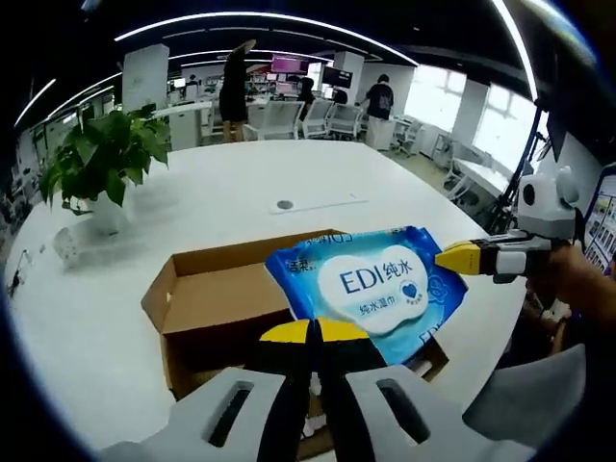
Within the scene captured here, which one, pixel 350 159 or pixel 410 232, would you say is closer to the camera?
pixel 410 232

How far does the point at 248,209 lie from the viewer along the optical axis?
0.476 meters

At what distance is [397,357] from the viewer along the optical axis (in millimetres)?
118

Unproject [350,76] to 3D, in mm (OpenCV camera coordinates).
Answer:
(689, -2943, 3076)

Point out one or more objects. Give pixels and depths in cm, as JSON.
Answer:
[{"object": "wipes pack", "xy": [365, 289], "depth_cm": 14.6}, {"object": "bench", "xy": [241, 193], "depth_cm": 52.4}, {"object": "box", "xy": [207, 297], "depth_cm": 22.3}]

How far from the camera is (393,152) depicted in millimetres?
4141

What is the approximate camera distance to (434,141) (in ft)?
13.752

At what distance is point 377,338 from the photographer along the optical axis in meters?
0.126

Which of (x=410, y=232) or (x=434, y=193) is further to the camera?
(x=434, y=193)

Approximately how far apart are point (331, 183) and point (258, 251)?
0.392 meters

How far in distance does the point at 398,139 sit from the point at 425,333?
4.877 m

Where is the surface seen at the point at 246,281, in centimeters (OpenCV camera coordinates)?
(-9.7, 7.4, 27.1)

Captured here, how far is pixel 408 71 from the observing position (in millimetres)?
4092

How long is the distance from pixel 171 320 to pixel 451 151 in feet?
17.460

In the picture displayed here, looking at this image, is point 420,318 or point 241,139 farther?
point 241,139

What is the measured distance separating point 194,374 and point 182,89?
5944 mm

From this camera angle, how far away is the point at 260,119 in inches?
72.29

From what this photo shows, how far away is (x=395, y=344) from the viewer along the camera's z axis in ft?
0.412
